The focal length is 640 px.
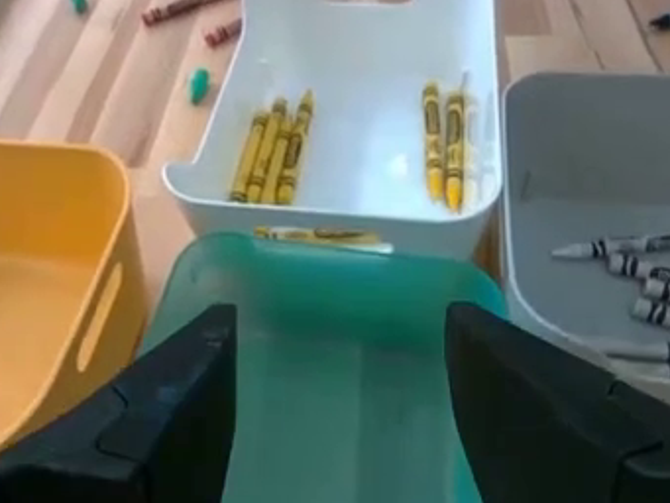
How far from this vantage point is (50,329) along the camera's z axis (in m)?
0.308

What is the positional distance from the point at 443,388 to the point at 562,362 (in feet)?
0.684

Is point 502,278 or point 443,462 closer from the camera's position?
point 502,278

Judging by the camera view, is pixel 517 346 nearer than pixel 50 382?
Yes

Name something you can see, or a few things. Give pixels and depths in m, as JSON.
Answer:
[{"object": "teal bin", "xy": [335, 397], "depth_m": 0.286}, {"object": "white bin", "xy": [354, 85], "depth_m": 0.405}]

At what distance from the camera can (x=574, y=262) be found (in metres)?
0.321

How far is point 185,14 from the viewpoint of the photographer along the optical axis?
1.563 ft

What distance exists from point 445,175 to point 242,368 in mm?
155

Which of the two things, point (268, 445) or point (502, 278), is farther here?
point (268, 445)

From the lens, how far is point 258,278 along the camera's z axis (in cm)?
27.5

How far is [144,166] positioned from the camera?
1.245 ft

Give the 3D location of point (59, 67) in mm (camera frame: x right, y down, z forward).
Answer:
(-200, -133, 443)

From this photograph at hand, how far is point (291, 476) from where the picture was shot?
26.6 centimetres

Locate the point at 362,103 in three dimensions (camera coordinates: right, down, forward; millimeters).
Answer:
(17, -93, 399)

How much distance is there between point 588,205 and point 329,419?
17.8 centimetres

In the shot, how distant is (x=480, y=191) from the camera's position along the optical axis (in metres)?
0.332

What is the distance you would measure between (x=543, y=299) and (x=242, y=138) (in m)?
0.185

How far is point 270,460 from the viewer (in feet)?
0.887
